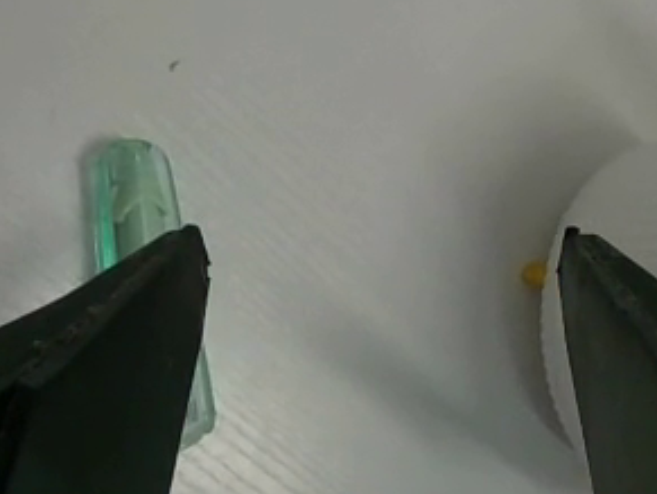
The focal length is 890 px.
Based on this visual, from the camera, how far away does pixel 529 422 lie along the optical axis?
337 millimetres

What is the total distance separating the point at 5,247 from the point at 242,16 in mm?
98

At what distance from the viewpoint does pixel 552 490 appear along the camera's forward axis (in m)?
0.343

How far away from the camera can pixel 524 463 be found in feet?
1.102

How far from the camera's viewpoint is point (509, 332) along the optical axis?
33.4 cm

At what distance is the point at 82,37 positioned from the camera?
24.7 centimetres

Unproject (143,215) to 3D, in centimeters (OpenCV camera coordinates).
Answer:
(-5.1, -0.9, 25.2)

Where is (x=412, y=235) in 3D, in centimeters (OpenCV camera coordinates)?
(3.0, -0.4, 30.9)

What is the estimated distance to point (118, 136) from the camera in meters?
0.253

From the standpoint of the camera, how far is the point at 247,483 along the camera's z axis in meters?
0.273

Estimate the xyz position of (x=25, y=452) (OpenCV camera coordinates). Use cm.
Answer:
(-2.8, 1.9, 8.9)

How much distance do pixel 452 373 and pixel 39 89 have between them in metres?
0.167

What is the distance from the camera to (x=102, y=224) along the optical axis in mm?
248

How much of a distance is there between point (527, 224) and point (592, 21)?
9.9 cm

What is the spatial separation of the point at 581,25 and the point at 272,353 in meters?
0.196

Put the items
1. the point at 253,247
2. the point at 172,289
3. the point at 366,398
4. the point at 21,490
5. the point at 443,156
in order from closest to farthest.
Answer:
1. the point at 21,490
2. the point at 172,289
3. the point at 253,247
4. the point at 366,398
5. the point at 443,156

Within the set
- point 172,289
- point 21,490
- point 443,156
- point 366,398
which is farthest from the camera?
point 443,156

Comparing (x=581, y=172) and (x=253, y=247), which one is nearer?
(x=253, y=247)

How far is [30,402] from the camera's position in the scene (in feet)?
0.293

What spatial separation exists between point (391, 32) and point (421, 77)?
0.020 meters

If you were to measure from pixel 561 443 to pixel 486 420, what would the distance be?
41 mm

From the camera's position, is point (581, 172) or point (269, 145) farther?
point (581, 172)

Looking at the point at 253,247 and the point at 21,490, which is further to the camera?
the point at 253,247
